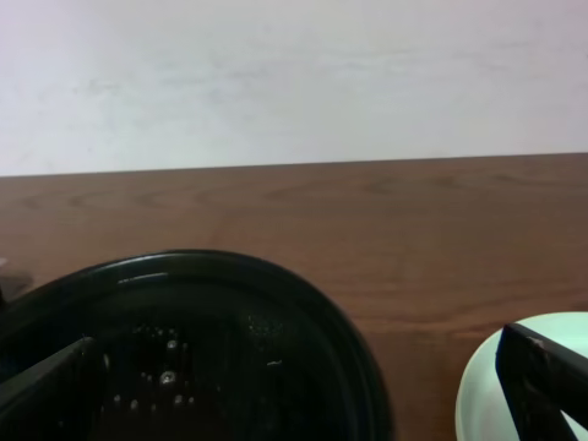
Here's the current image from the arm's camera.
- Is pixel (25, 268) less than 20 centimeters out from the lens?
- No
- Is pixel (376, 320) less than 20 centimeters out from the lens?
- No
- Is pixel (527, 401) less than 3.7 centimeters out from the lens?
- No
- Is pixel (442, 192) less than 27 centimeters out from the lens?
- No
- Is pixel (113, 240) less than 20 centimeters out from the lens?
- No
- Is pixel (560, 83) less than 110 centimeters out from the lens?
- Yes
